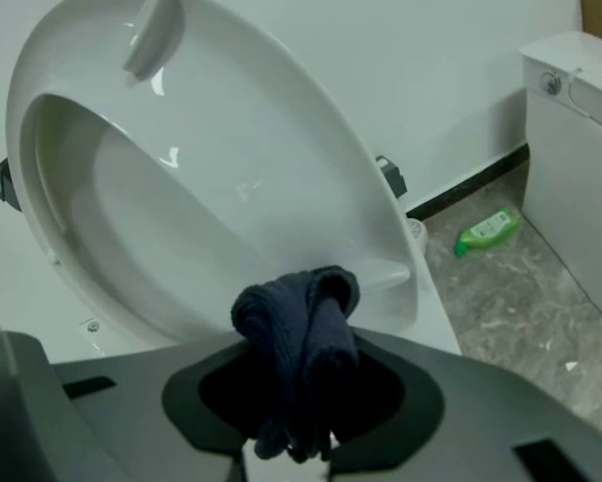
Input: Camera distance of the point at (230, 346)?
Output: Roughly 8.1 centimetres.
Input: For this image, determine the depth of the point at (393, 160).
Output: Roughly 47.5 centimetres.
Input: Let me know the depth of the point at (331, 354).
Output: Roughly 7.5 centimetres.
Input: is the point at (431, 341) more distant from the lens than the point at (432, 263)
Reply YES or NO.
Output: NO.
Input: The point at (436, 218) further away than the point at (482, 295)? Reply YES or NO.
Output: YES.
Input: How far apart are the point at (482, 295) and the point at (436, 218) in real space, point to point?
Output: Roughly 31.4 centimetres.
